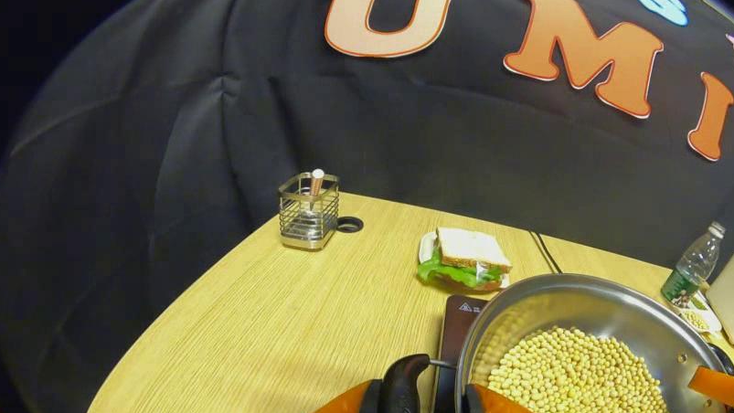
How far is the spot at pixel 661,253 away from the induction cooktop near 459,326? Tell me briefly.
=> It comes to 31 inches.
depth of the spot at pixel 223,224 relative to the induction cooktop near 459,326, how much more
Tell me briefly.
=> Roughly 18 inches farther from the camera.
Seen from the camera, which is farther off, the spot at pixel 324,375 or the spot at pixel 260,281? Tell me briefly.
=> That would be the spot at pixel 260,281.
